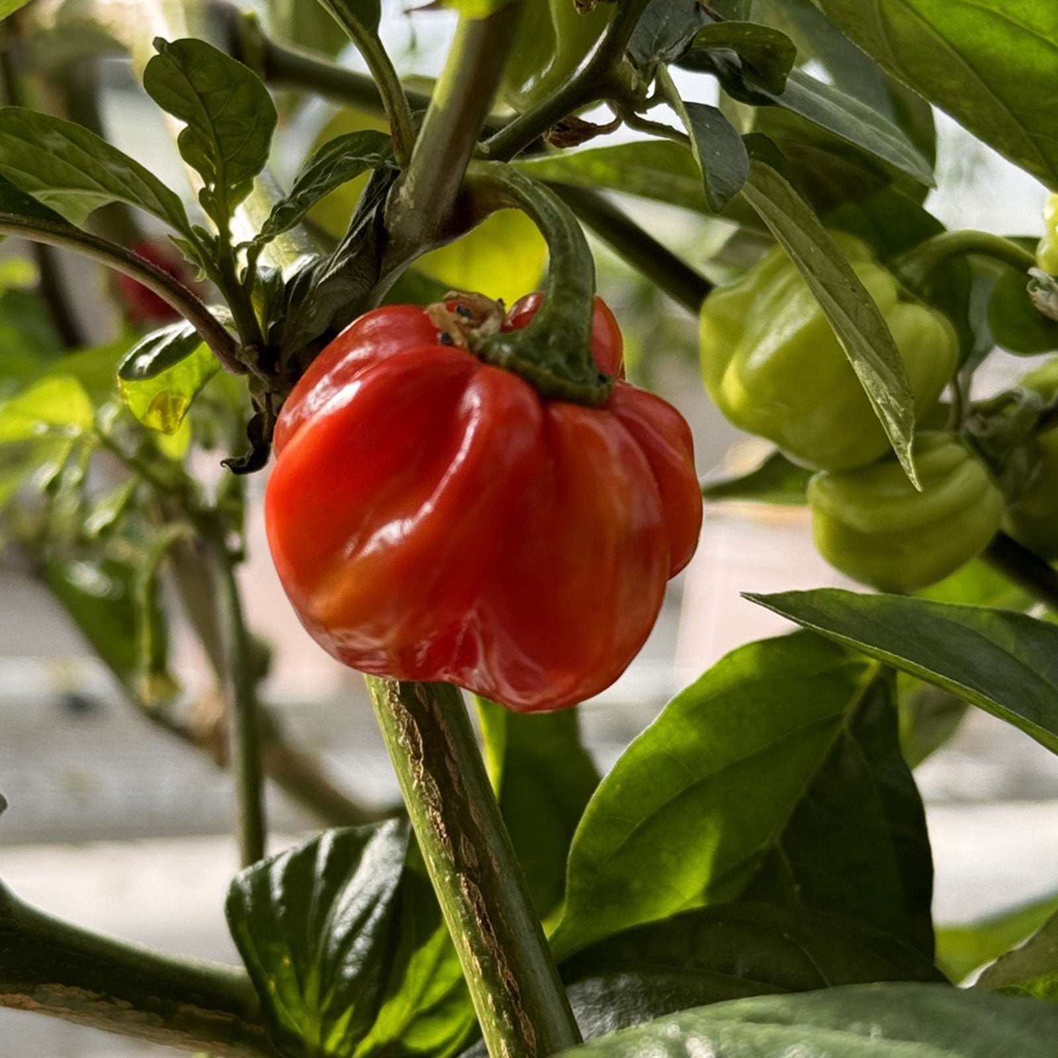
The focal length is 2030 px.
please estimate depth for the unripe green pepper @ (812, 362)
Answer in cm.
29.8
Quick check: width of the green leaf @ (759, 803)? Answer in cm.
5.0
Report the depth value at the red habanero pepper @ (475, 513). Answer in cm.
22.2
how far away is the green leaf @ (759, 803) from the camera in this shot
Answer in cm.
29.2
